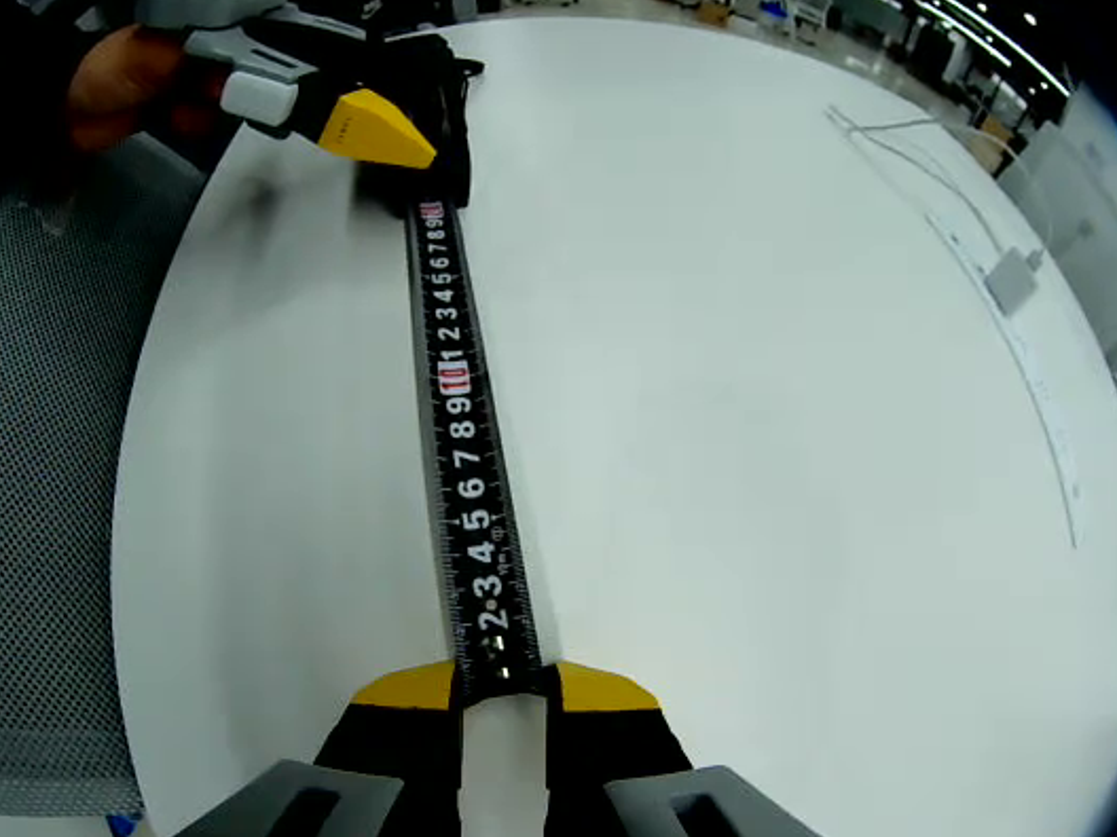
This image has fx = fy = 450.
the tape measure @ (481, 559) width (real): 2.2 cm
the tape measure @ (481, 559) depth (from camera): 11.5 cm
